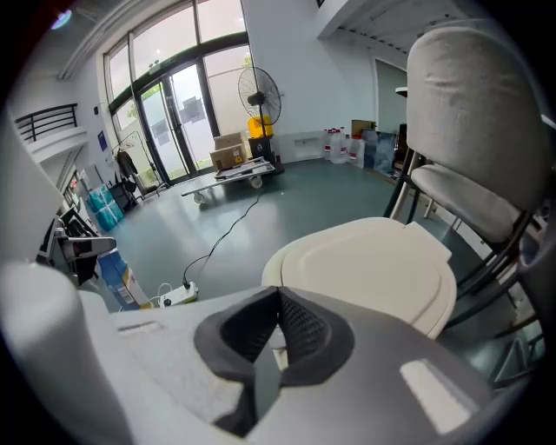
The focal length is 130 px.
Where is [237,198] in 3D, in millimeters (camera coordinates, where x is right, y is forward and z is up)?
(-444, 1351, 257)

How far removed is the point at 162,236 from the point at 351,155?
272.6 cm

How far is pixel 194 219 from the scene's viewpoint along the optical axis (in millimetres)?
1149

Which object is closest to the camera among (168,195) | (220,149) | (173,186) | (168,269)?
(168,269)

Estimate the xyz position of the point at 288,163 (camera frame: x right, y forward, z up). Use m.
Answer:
(0.174, 2.267, 1.071)

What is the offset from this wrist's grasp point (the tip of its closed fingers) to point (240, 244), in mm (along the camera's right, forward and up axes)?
(-239, 695, -85)

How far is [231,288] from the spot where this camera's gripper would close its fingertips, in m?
0.58

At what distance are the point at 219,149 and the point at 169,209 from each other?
128.3cm

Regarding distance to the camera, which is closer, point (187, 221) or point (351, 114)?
point (187, 221)

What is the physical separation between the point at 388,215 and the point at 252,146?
2168mm

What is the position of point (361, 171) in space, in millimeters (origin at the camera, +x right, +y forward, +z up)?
(1142, 1579, 707)

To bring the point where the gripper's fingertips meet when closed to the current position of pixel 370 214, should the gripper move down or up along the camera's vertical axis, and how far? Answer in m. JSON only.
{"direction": "up", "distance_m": 0.116}

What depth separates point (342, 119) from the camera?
2034 millimetres

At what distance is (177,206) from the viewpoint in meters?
1.53

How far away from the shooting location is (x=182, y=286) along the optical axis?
558 millimetres

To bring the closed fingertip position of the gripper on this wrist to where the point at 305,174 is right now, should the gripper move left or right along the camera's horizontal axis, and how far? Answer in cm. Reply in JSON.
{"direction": "right", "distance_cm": 35.6}

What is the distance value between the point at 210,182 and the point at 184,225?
1.973 ft

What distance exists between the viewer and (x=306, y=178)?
1.55 metres

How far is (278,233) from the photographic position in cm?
83.8

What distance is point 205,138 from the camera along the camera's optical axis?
88.79 inches

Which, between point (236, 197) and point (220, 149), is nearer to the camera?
point (236, 197)

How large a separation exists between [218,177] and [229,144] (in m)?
1.05

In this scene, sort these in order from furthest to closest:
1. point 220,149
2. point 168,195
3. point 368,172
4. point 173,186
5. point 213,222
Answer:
point 173,186 > point 168,195 > point 220,149 > point 368,172 > point 213,222

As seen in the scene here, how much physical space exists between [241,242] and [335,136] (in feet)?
6.75

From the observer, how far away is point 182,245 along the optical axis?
86.4 cm

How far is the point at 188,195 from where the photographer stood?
175.1cm

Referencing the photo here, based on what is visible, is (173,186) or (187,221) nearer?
(187,221)
